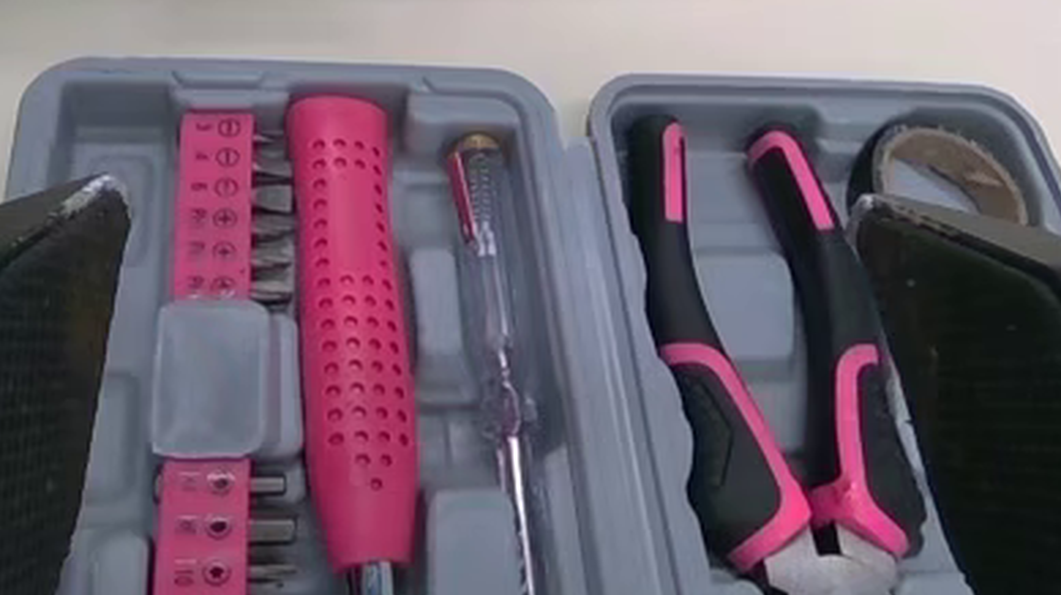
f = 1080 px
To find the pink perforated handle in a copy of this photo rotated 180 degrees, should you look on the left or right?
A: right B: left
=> A
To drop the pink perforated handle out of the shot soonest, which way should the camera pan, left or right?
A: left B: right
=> B
